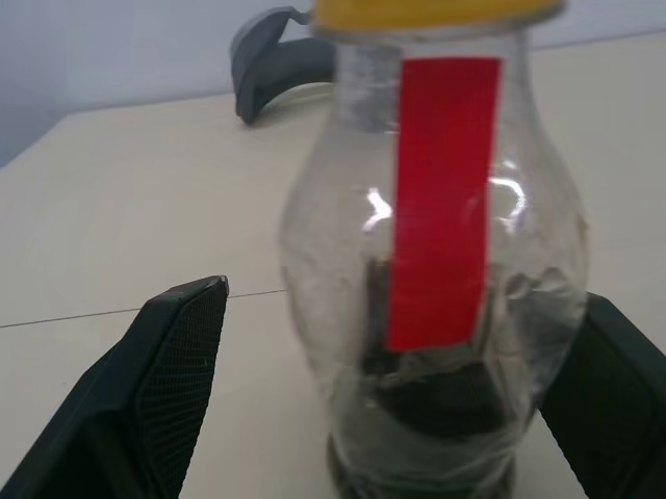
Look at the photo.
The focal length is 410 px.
The depth of the point at (188, 456) is 72 millimetres.
The segment joining the point at (275, 43) and the point at (159, 447) has a length of 412 millimetres.
The depth of the point at (275, 43) is 400 millimetres.
